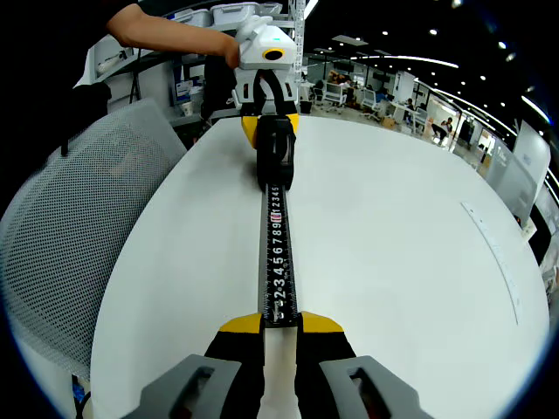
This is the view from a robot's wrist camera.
Along the camera's depth axis, how much farther is the spot at (220,236) than the spot at (301,282)? A rough figure will do.
Answer:
Something like 3 cm.
What's the camera's distance to the spot at (348,127)? A rough figure will do.
Answer:
That's 50 cm.
For this image, determine the depth of the spot at (345,227). A rough figure will do.
Answer:
I'd estimate 19 cm.
What's the distance from my viewpoint to the spot at (333,149)? A rough figure will do.
Answer:
It's roughly 35 cm from the lens.
How far does the spot at (415,236) lie from the point of view of this shot? A rough figure will do.
Answer:
It's about 19 cm away.
Any idea how far the spot at (231,171) is from the spot at (301,282)? A rough figure will do.
Answer:
The distance is about 20 cm.
In this picture, how far from the camera is the spot at (231,171)? A rough figure will do.
Answer:
27 cm.
